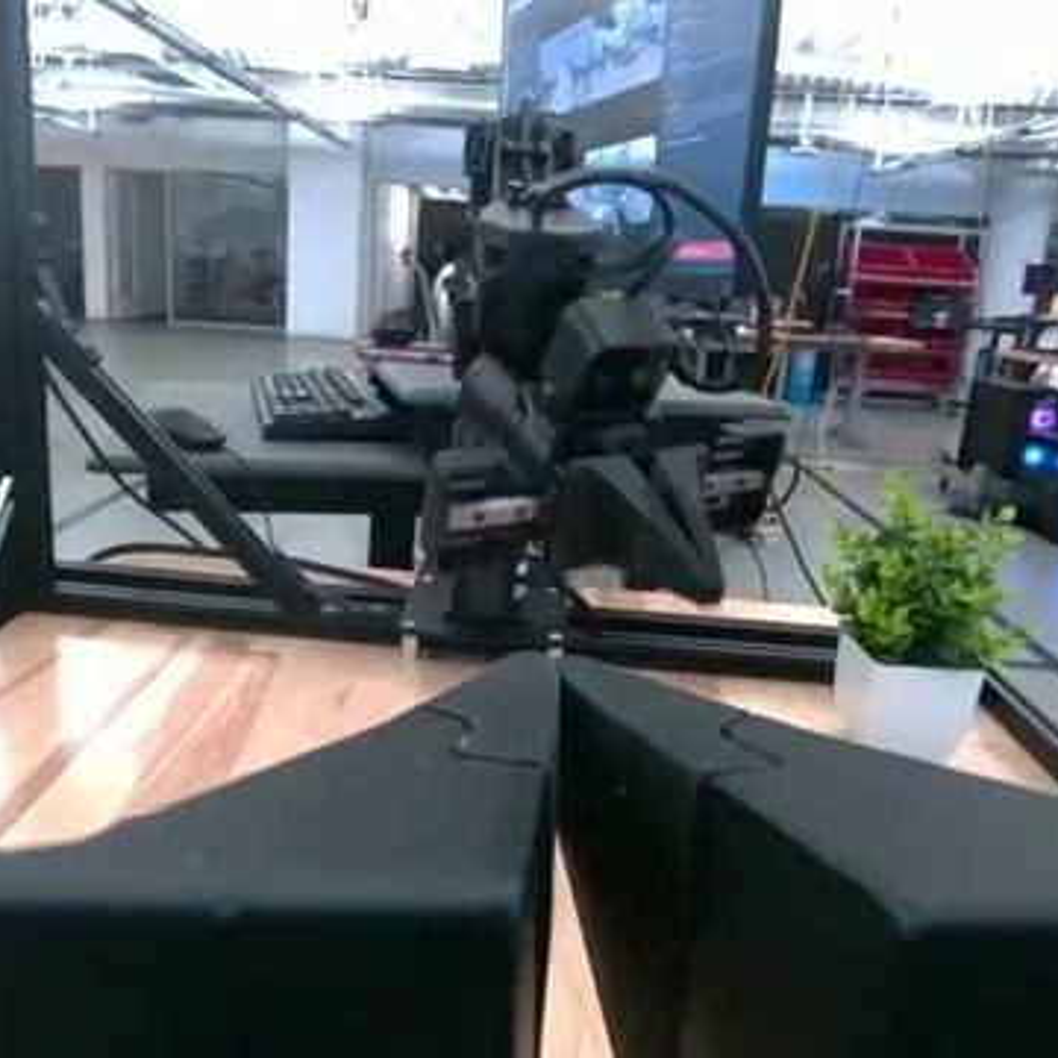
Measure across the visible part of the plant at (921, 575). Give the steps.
True size ≈ 9.2 cm
Opposite edges: (916, 666), (925, 510)
Apparent size = sqrt((925 - 916)^2 + (666 - 510)^2) = 156 px
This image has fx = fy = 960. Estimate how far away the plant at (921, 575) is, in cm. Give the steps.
Distance from the camera = focal length * true size / apparent size = 960 * 9.2 / 156 = 56.6 cm
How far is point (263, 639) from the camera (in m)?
0.723
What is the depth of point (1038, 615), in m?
3.231
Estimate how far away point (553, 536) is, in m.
0.433
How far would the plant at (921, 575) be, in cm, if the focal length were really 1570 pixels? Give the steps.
Distance from the camera = focal length * true size / apparent size = 1570 * 9.2 / 156 = 92.6 cm
